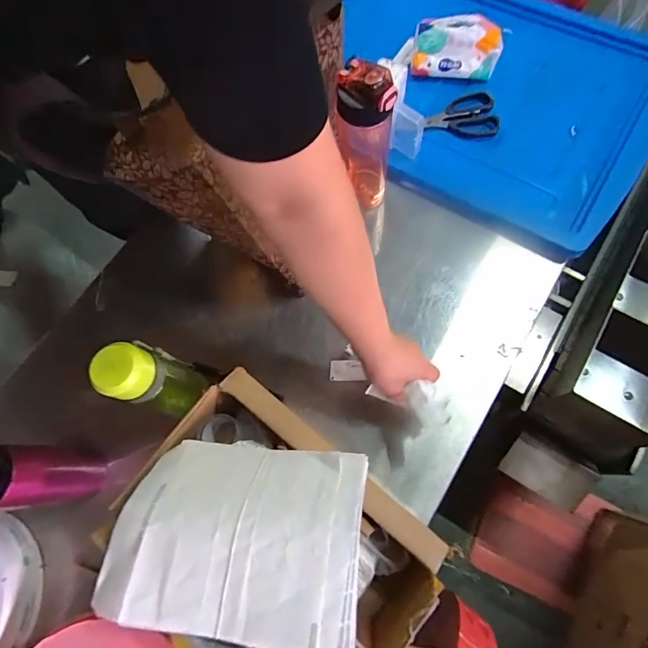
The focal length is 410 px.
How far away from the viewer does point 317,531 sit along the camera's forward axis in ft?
1.202

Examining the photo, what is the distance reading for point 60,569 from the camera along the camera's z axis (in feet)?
1.879

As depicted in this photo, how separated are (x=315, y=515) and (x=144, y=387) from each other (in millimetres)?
202

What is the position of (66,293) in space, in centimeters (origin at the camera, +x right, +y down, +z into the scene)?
(-72.0, -8.6, 116.7)

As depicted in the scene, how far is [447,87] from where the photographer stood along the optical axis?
2.332 ft

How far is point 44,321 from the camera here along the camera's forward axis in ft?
3.721

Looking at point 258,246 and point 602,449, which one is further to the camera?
point 602,449

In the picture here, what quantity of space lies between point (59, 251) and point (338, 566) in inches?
47.66

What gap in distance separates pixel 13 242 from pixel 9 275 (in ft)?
0.328

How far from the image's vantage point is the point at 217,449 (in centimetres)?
45.0

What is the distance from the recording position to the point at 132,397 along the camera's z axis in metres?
0.412

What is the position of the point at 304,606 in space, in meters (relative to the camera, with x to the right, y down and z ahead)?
(-0.016, 0.234, 0.346)

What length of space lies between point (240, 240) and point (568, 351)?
542 millimetres

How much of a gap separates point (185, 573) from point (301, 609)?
10.7 cm

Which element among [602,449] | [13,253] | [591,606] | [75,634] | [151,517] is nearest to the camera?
[151,517]

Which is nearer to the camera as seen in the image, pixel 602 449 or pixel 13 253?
pixel 602 449

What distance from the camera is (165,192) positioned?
0.446 m

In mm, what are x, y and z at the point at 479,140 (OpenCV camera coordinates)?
(268, -316, 700)

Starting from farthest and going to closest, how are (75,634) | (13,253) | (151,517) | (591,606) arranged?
(13,253), (591,606), (75,634), (151,517)

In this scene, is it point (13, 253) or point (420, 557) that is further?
point (13, 253)

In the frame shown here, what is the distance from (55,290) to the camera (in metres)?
1.163

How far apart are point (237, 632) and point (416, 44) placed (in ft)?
2.762

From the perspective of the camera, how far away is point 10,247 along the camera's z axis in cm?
116.3
